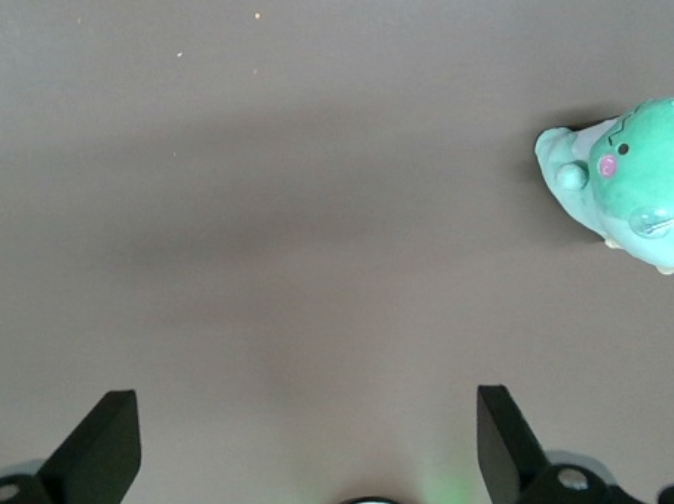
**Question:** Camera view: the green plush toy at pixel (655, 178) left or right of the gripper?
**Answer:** right

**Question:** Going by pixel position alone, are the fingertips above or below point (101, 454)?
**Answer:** above

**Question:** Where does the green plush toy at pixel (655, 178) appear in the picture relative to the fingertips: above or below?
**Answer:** above

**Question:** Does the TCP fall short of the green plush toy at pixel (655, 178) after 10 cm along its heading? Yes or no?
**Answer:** yes

